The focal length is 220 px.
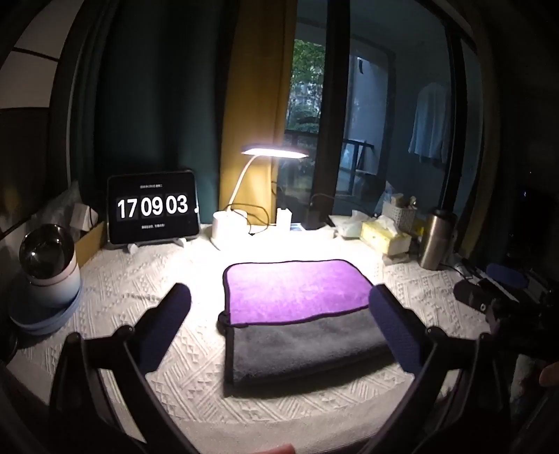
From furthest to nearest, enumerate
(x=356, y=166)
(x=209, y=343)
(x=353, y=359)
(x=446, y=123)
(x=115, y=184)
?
1. (x=356, y=166)
2. (x=446, y=123)
3. (x=115, y=184)
4. (x=209, y=343)
5. (x=353, y=359)

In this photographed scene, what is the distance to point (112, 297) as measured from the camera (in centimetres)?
28.5

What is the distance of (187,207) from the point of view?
52.8cm

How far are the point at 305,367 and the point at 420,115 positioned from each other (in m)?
2.230

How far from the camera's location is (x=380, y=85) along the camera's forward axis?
191.1cm

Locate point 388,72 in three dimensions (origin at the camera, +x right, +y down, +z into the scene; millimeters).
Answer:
(1277, -1769, 1767)

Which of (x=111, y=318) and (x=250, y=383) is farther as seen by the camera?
(x=111, y=318)

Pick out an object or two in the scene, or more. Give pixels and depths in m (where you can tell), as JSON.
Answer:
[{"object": "round humidifier", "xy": [47, 265]}, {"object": "tablet clock", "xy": [154, 210], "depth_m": 0.480}, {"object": "towel", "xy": [297, 290], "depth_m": 0.394}, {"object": "lit desk lamp", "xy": [276, 152], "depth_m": 0.397}]

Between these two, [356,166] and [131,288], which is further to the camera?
[356,166]

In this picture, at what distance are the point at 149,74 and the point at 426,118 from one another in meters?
2.113

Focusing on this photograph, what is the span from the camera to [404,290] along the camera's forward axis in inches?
15.89

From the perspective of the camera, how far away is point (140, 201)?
1.514 ft

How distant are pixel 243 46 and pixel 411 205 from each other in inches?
28.10

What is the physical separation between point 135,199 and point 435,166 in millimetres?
2186

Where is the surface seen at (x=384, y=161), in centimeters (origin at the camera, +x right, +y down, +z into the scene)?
(122.9, -73.8, 217.6)

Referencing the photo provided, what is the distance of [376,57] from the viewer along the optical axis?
1684 millimetres

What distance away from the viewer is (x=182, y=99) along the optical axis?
44.2 centimetres

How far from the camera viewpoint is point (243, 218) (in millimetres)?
552
